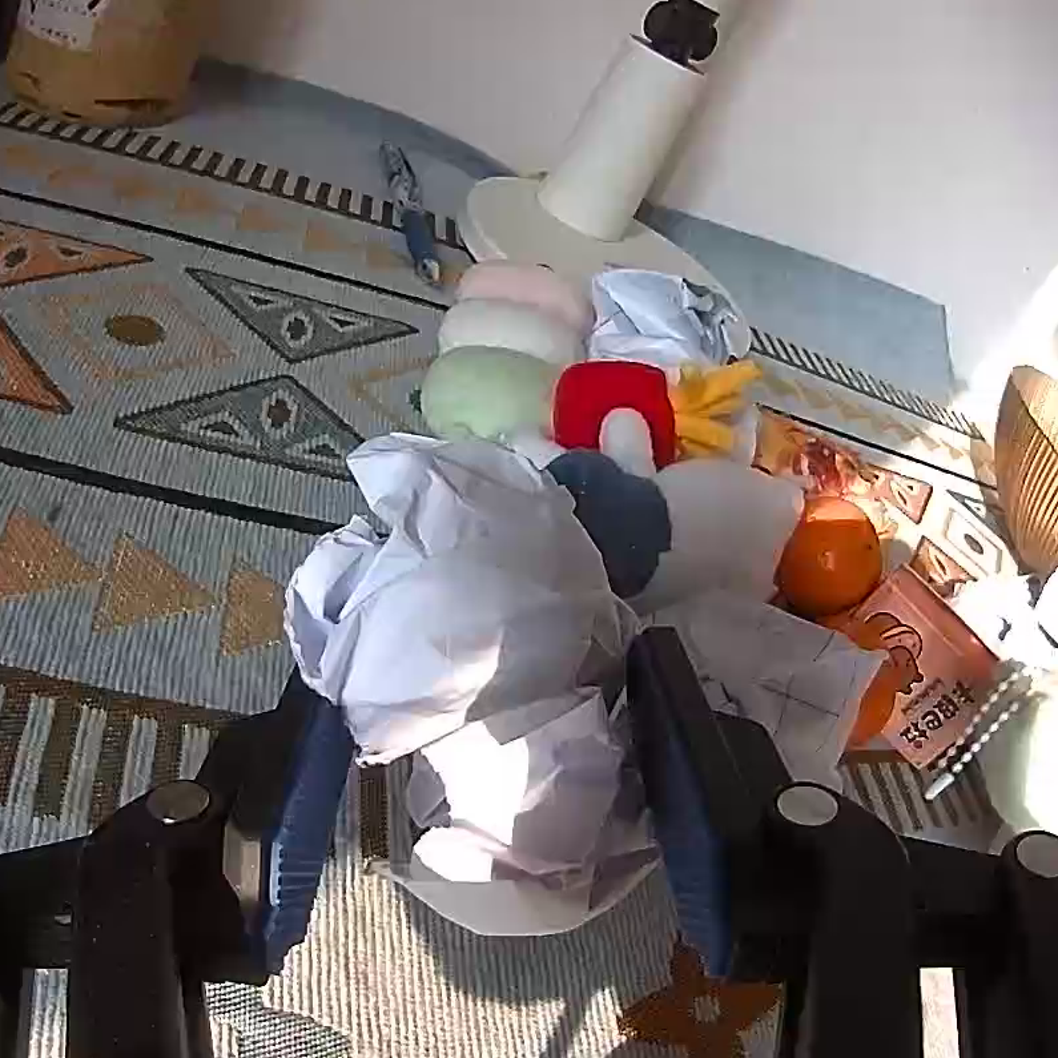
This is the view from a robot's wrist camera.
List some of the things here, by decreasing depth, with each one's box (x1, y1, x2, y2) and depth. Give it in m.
- blue pen: [381, 142, 442, 286]; 0.349 m
- orange fruit: [776, 498, 882, 619]; 0.234 m
- orange snack box: [822, 568, 998, 769]; 0.217 m
- colorful plush toy: [548, 448, 802, 611]; 0.199 m

